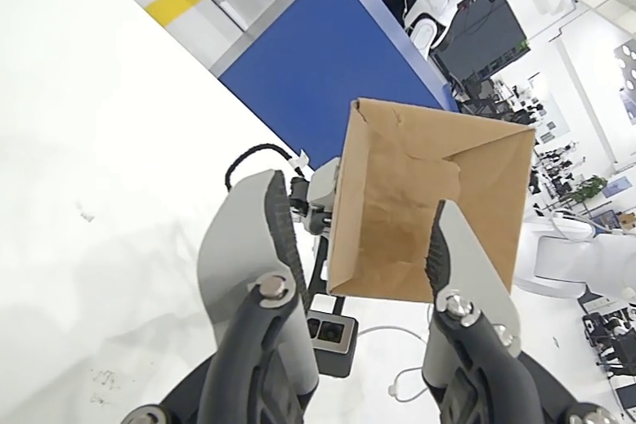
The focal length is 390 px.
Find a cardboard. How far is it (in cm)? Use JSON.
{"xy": [407, 158], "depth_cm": 16.5}
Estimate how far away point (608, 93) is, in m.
5.712
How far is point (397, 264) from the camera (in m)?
0.163
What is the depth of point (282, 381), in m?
0.088
